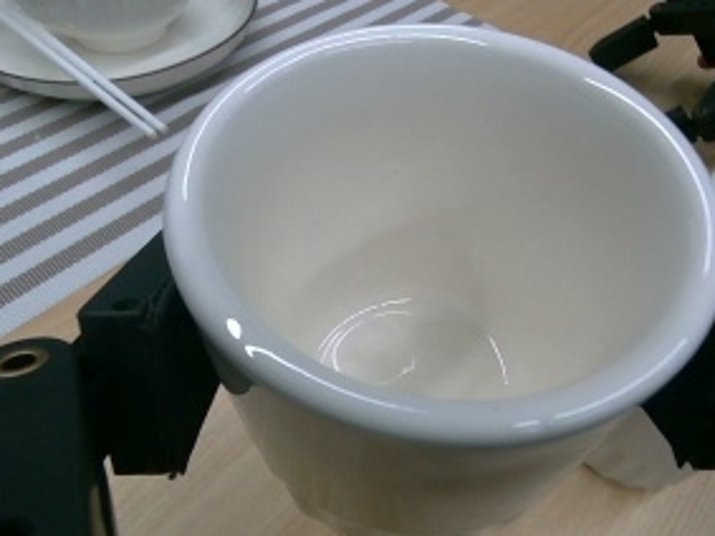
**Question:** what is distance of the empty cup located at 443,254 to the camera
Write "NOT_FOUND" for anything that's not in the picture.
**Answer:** 132 millimetres

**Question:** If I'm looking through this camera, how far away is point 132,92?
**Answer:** 311 millimetres

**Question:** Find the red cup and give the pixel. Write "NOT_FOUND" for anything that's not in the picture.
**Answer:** NOT_FOUND

